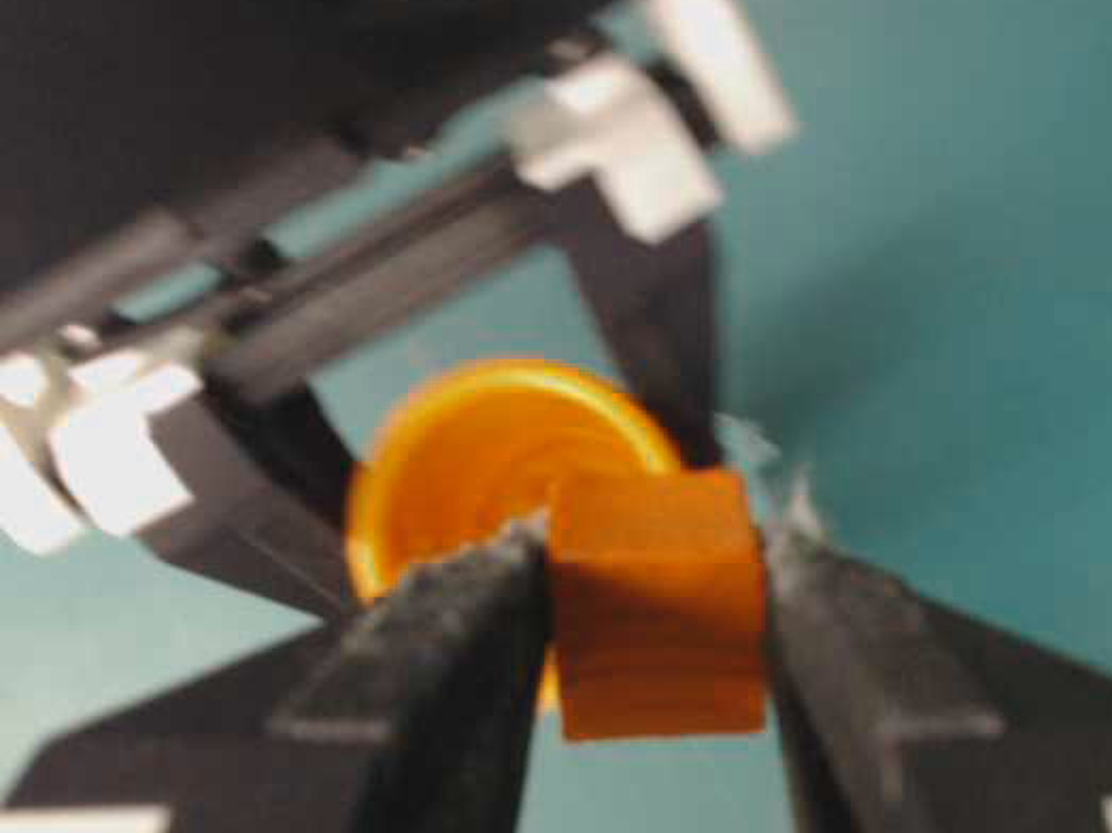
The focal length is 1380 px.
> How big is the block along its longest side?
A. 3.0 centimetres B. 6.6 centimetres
A. 3.0 centimetres
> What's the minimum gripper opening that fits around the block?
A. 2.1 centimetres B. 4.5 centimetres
A. 2.1 centimetres
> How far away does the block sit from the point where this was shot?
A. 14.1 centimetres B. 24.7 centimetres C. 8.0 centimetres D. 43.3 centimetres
A. 14.1 centimetres
